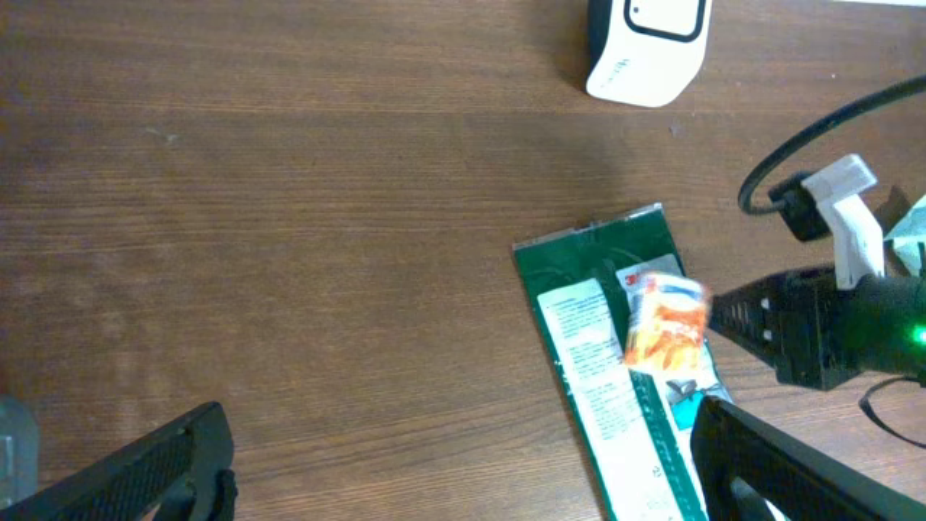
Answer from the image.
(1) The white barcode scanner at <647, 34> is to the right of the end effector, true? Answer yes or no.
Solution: Yes.
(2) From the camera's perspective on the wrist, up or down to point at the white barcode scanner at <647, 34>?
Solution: up
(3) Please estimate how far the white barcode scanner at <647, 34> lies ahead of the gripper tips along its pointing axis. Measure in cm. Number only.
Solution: 35.5
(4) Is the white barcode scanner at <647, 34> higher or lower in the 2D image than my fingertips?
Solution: Higher.
